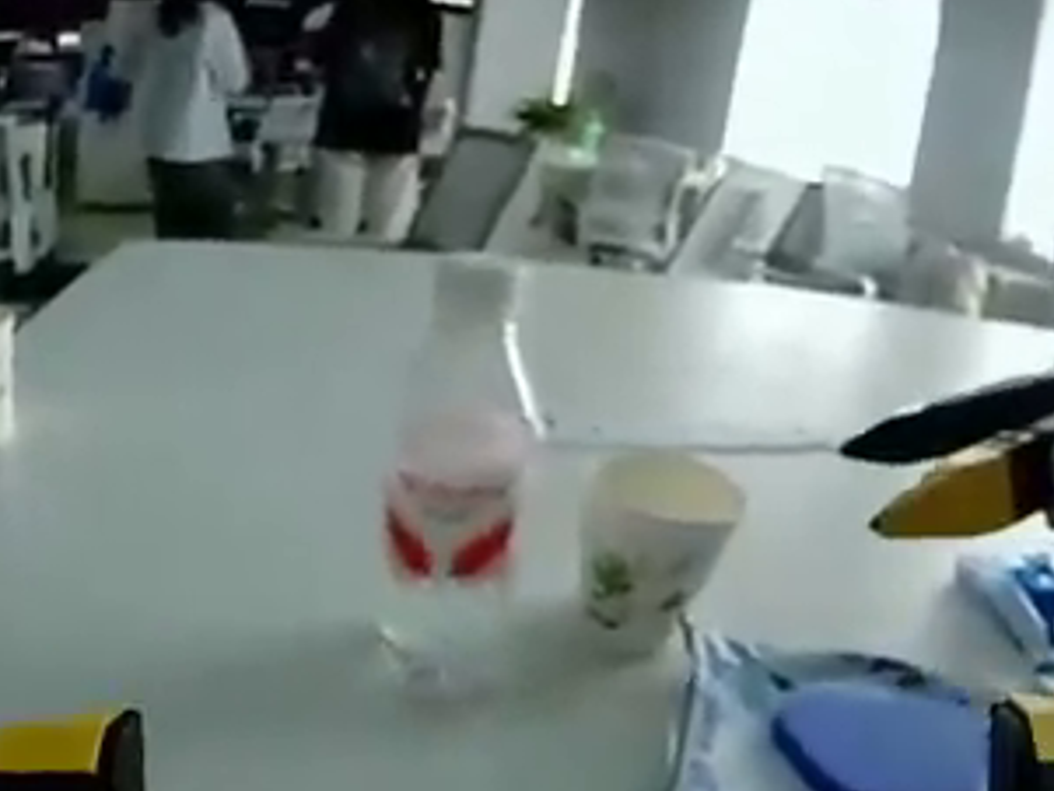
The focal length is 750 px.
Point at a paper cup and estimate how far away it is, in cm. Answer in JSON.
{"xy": [663, 516], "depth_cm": 32.6}
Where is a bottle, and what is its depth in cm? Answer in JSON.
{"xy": [467, 432], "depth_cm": 24.9}
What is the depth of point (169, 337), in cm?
61.5
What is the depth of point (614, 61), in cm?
572.6
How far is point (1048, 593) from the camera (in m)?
0.371
